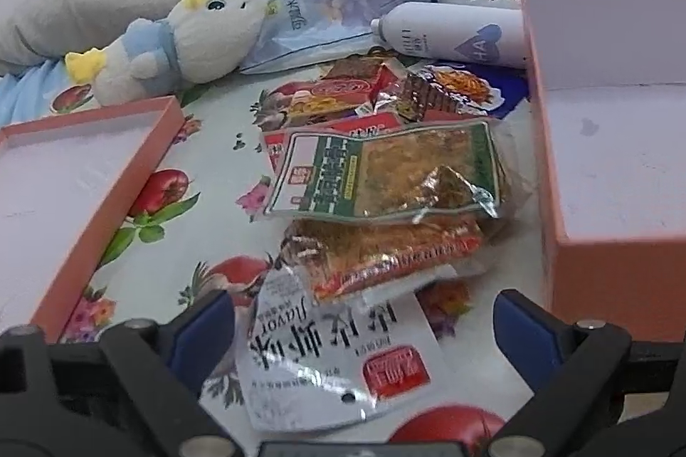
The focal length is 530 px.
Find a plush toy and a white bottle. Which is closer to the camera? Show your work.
Plush toy: at (210, 28), depth ≈ 56.0 cm
White bottle: at (483, 35), depth ≈ 49.2 cm
Depths: 49.2 < 56.0
Answer: white bottle
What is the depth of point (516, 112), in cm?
46.0
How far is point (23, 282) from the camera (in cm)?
40.3
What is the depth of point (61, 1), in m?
0.774
